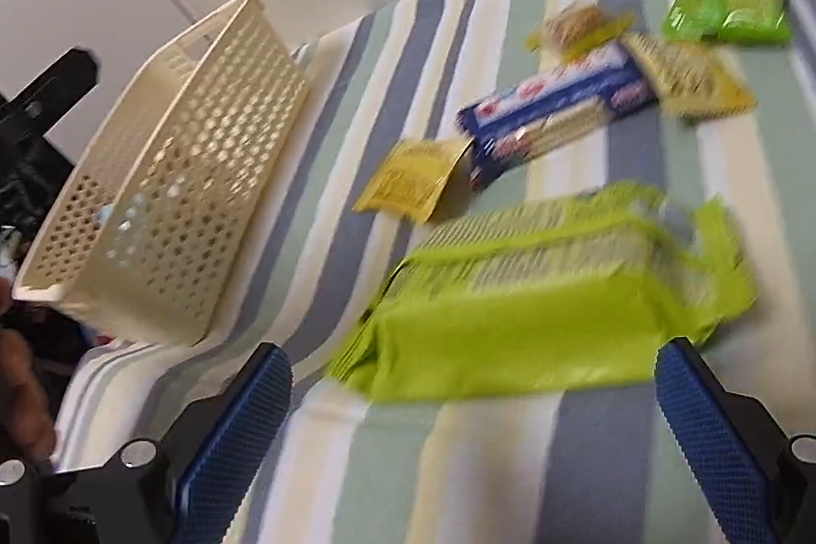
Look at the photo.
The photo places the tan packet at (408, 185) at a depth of 0.277 meters.
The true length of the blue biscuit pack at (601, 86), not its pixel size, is 0.097 meters.
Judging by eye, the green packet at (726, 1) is 0.245 meters from the camera.
